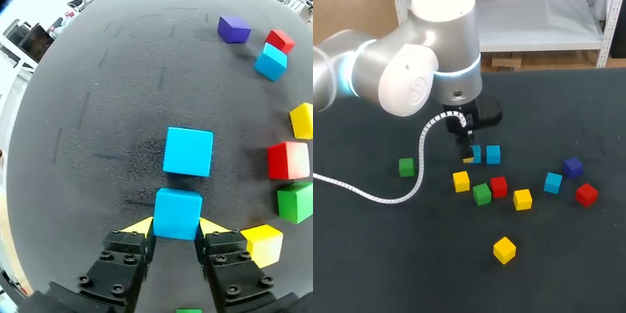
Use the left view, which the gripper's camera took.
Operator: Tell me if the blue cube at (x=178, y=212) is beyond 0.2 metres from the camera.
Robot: No
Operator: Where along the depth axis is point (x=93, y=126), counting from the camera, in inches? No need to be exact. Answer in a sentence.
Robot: Point (x=93, y=126) appears at a camera distance of 6 inches.
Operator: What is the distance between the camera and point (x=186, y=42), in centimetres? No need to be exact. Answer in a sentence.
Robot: From the viewpoint of this photo, point (x=186, y=42) is 14 centimetres away.
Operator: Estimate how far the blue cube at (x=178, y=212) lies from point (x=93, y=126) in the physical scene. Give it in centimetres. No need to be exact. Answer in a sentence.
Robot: The Euclidean distance from point (x=93, y=126) to the blue cube at (x=178, y=212) measures 12 centimetres.
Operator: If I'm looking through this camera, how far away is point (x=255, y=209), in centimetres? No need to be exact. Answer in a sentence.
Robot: Relative to the camera, point (x=255, y=209) sits at a depth of 11 centimetres.
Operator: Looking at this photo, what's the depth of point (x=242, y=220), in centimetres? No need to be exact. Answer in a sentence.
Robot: In this image, the depth of point (x=242, y=220) is roughly 11 centimetres.
